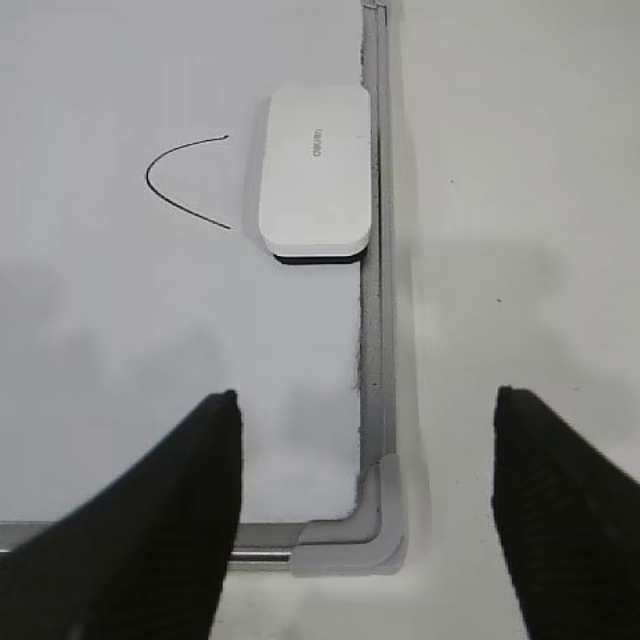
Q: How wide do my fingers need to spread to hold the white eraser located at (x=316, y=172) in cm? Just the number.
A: 6.0
